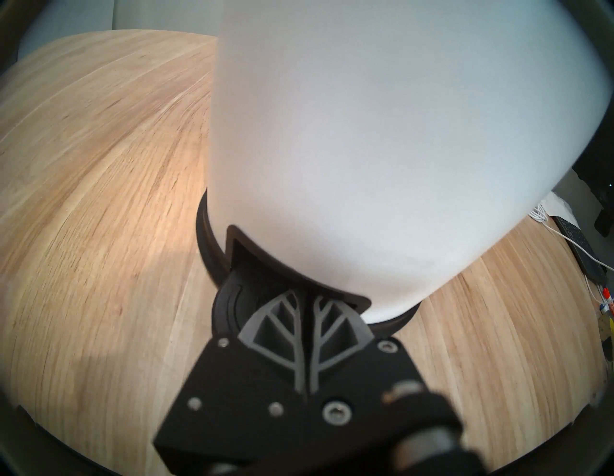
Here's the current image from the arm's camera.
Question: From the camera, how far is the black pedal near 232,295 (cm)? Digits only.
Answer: 10.2

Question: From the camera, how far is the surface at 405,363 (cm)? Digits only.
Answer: 6.3

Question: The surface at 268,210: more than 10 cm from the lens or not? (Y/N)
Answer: N.

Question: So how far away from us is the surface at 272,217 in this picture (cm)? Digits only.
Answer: 8.3

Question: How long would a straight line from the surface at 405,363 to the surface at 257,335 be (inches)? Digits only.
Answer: 1.9

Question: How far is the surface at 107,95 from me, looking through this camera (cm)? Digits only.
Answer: 22.9

